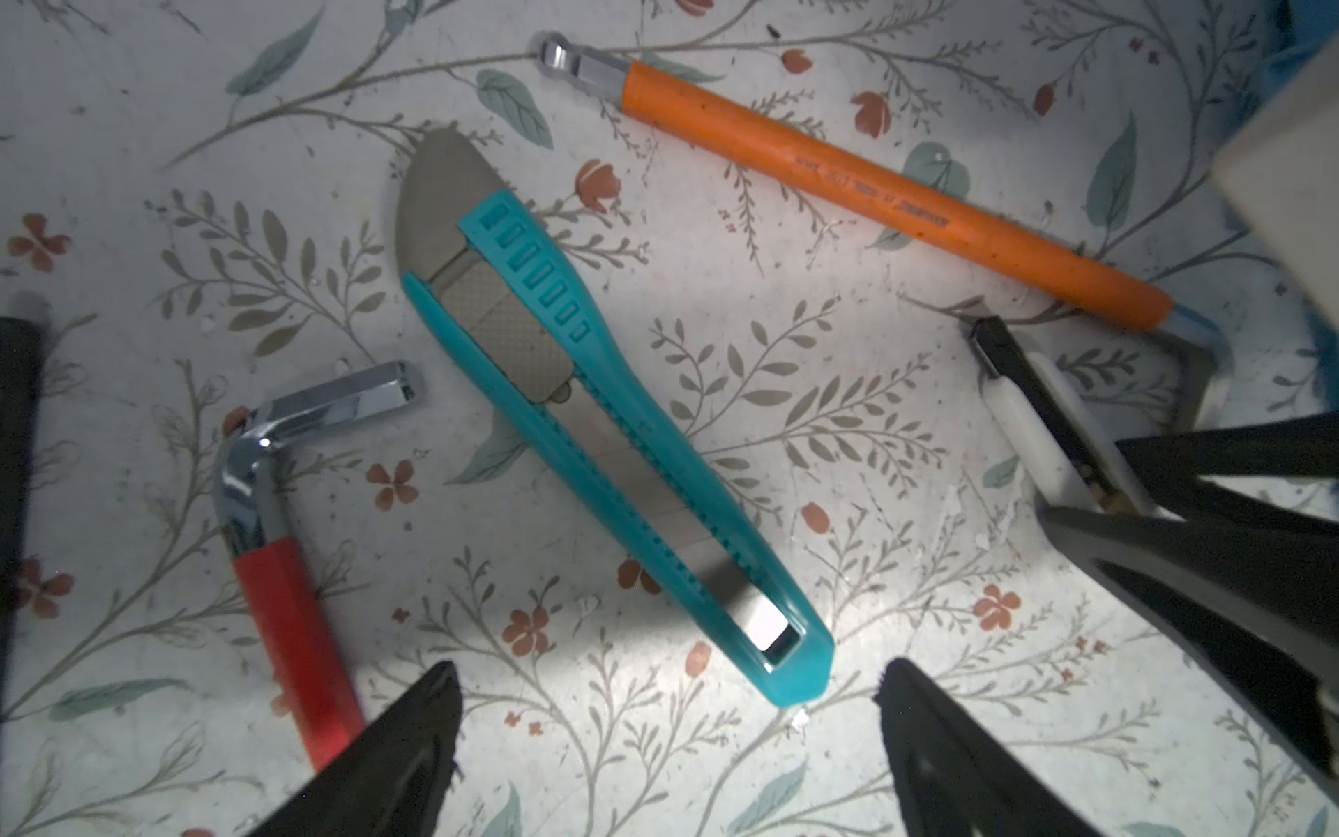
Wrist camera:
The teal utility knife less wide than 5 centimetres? yes
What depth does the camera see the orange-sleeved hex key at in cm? It's about 11 centimetres away.
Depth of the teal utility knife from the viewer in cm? 11 centimetres from the camera.
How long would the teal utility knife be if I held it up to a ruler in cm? close to 16 centimetres
